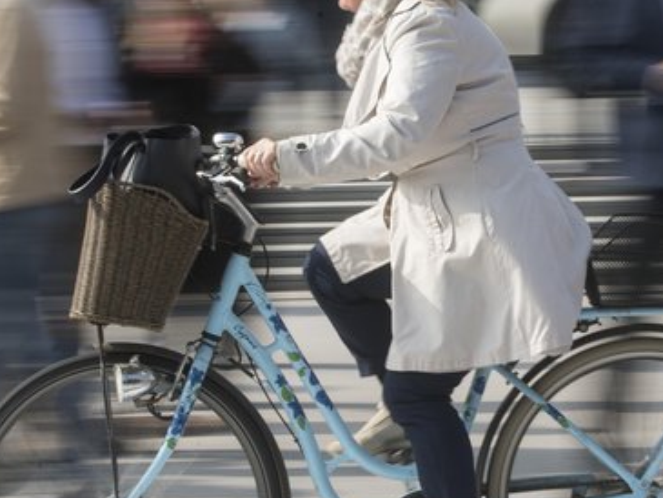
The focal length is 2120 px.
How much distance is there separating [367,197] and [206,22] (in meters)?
4.68

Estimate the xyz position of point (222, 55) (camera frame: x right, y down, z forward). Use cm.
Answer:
(-39, -70, 768)

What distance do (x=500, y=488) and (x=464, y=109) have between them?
2.90 feet

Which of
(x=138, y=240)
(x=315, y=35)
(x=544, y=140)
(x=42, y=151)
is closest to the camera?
(x=138, y=240)

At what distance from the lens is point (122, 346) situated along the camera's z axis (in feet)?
15.6

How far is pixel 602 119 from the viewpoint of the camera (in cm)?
1244

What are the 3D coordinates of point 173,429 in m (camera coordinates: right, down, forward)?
(-0.35, 0.41, 4.79)

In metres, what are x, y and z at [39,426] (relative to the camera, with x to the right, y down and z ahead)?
(-0.65, 0.40, 4.79)

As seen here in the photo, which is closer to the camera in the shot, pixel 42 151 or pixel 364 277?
pixel 364 277

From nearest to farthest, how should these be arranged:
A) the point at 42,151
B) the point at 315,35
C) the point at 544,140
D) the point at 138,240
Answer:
1. the point at 138,240
2. the point at 42,151
3. the point at 315,35
4. the point at 544,140

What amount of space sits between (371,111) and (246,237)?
415 millimetres

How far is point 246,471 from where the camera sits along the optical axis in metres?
4.82

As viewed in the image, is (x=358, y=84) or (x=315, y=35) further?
(x=315, y=35)

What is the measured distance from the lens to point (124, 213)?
14.8 ft

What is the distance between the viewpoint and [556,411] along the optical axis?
4850mm

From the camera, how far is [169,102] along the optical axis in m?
7.61

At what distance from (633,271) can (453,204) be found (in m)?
0.48

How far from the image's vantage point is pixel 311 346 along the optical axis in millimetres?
7991

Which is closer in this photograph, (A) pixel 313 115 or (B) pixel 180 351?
(B) pixel 180 351

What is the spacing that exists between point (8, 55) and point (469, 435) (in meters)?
2.19

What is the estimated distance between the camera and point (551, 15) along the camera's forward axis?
8.80 metres

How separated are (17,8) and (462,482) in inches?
92.3

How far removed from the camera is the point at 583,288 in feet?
15.5
